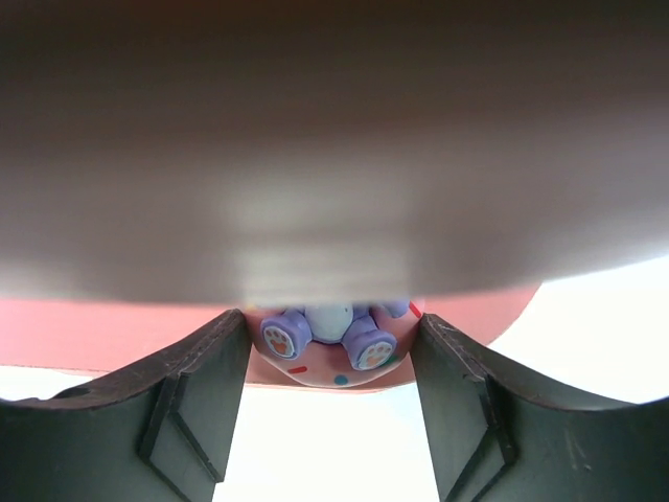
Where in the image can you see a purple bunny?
(330, 333)

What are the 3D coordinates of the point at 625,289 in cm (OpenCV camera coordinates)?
(25.0, 3.4, 34.7)

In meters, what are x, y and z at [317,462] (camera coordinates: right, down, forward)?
(-0.012, 0.166, 0.319)

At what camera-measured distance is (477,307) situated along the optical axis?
158 millimetres

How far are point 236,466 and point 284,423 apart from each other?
50 millimetres

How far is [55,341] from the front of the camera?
0.526 feet

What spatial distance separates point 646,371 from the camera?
1.063 ft

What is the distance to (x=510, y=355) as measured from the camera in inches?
13.28

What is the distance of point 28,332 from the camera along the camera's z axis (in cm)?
16.3

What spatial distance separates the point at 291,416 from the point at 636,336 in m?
0.290

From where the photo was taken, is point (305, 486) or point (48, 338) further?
point (305, 486)

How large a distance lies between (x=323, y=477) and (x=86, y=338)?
229 millimetres

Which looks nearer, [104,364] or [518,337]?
[104,364]

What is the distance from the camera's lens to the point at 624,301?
0.344 meters

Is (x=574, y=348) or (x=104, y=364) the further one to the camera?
(x=574, y=348)

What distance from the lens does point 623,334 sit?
1.099 feet

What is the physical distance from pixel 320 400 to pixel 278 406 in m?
0.035

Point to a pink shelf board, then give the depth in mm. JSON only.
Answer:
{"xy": [106, 335], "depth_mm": 159}

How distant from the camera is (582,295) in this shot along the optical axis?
0.348 m
